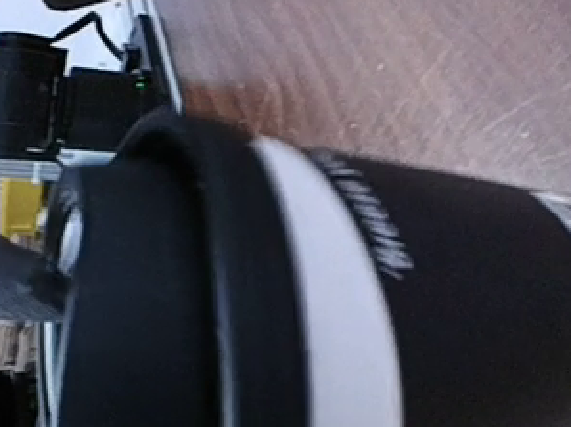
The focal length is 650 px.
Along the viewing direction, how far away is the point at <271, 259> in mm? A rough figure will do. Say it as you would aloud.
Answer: seventy-nine millimetres
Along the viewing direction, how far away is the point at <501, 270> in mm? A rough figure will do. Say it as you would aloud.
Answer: ninety-seven millimetres
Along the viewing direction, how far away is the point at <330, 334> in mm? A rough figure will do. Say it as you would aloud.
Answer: seventy-seven millimetres
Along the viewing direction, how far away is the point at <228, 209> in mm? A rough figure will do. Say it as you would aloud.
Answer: eighty-one millimetres
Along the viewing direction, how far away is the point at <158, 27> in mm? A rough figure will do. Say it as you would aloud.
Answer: five hundred six millimetres
